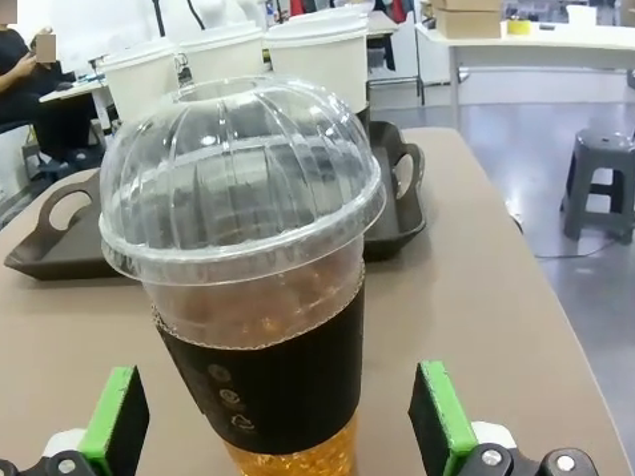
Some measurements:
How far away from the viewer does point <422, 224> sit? approximately 346 mm
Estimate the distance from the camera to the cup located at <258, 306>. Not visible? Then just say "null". approximately 128 mm
